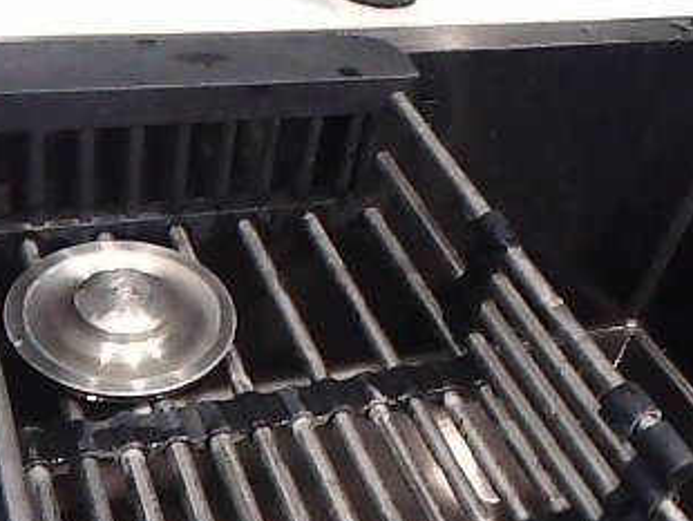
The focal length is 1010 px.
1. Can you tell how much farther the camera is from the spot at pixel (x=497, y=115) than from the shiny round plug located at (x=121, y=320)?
Just about 140mm.
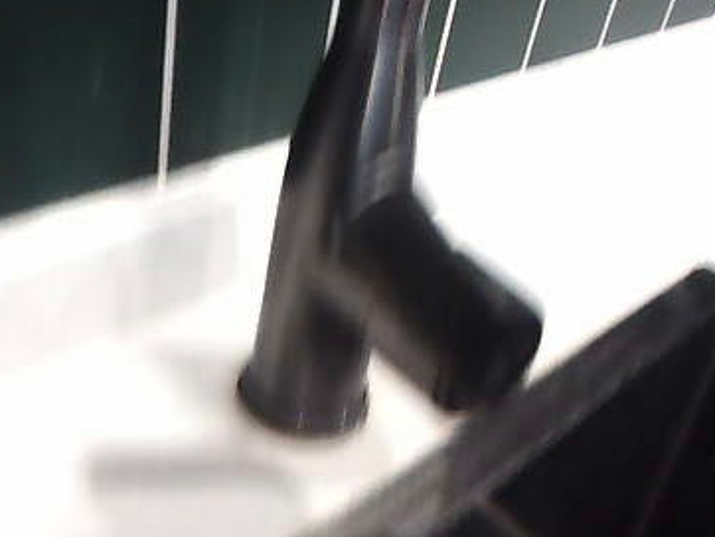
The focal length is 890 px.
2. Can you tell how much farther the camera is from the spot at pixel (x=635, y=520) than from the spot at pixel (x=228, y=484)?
Just about 192mm.
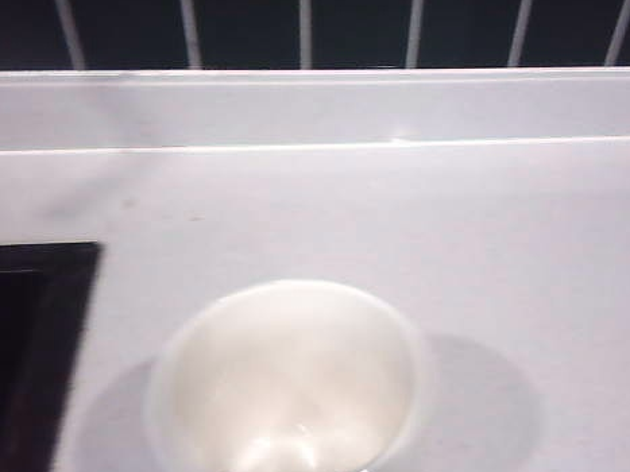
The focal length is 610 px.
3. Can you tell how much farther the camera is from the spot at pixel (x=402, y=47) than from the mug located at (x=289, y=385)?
Just about 184mm.
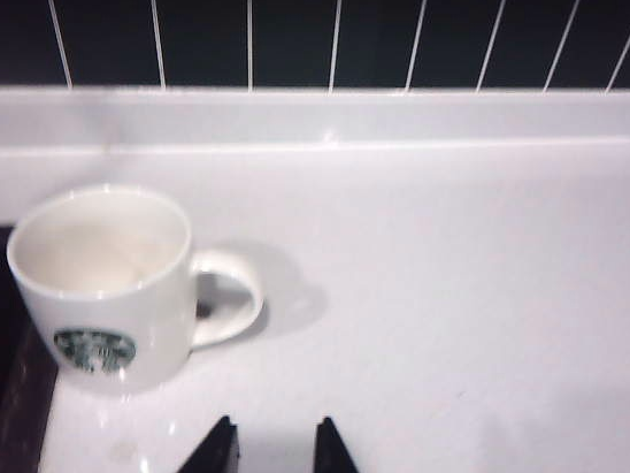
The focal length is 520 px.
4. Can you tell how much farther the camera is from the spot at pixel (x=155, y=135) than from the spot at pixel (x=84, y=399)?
Just about 188mm.
